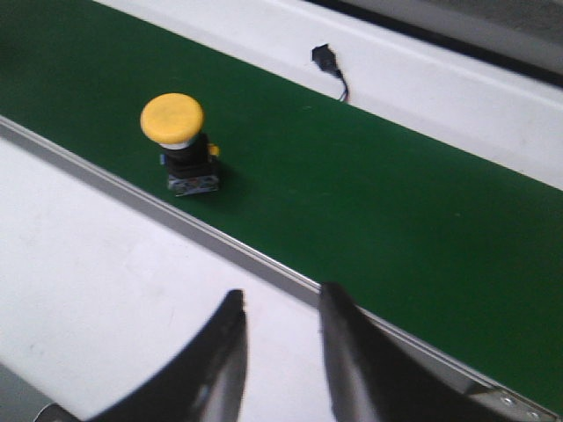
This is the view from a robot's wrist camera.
Input: Check whether the distance from the camera to pixel (328,238) exceeds 700 millimeters.
[A] Yes
[B] No
Output: B
Input: Roughly how far is pixel (25,251) from pixel (201,360) in the actual scene?
[A] 810 millimeters
[B] 545 millimeters
[C] 1205 millimeters
[D] 366 millimeters
Output: D
Input: I'd like to know the distance between pixel (250,400) and pixel (487,278).
[A] 189 millimeters
[B] 281 millimeters
Output: A
Input: Checking: how far is pixel (25,251) from my camera right now?
[A] 380 millimeters
[B] 754 millimeters
Output: A
